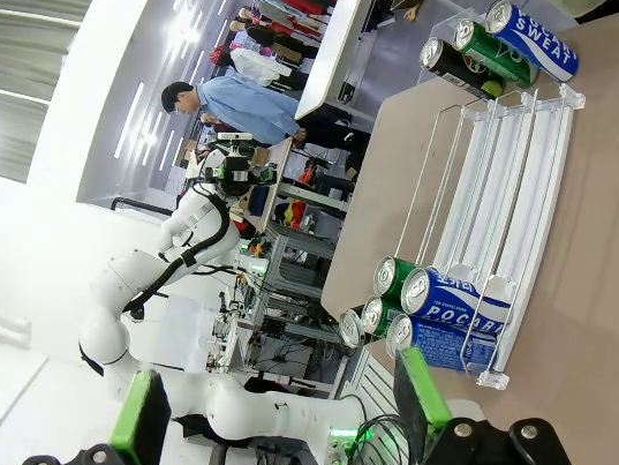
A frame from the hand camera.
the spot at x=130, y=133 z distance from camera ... 4.5 metres
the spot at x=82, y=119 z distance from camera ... 3.8 metres
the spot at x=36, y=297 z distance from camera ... 3.7 metres
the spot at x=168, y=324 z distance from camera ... 3.7 metres
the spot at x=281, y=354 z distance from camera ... 3.8 metres
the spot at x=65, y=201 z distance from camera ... 3.8 metres
